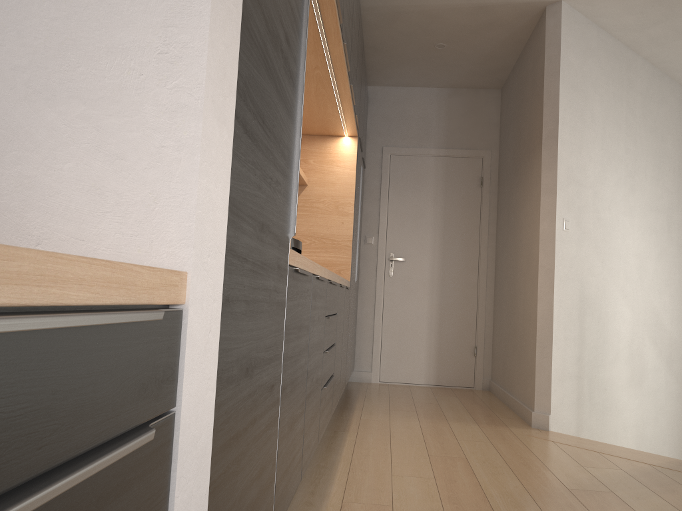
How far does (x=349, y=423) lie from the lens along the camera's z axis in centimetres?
347

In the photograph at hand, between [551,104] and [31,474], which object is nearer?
[31,474]

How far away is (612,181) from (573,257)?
0.78 metres

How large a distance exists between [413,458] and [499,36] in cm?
310

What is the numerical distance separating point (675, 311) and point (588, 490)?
3042mm

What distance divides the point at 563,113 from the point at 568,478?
225cm

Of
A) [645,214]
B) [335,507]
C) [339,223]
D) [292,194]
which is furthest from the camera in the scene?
[645,214]

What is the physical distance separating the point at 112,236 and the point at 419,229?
466 centimetres

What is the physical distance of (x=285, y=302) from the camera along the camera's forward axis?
148 cm

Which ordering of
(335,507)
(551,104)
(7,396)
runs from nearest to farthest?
(7,396), (335,507), (551,104)

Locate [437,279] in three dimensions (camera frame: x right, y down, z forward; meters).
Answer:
(0.86, 0.22, 5.26)

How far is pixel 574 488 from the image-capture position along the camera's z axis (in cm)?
244

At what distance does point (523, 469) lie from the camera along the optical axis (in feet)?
8.79

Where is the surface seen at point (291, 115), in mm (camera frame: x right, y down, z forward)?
(-121, -341, 1438)

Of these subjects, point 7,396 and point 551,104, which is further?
point 551,104

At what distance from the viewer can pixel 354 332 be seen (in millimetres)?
4995

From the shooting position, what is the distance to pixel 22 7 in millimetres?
797

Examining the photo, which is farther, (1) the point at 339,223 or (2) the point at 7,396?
(1) the point at 339,223

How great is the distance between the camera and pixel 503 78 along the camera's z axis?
511cm

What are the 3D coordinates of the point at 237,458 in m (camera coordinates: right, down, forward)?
(-0.19, 0.36, 1.06)

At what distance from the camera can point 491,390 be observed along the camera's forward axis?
16.6 ft

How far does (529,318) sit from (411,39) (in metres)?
2.23

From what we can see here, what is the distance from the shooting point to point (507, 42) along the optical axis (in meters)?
4.41
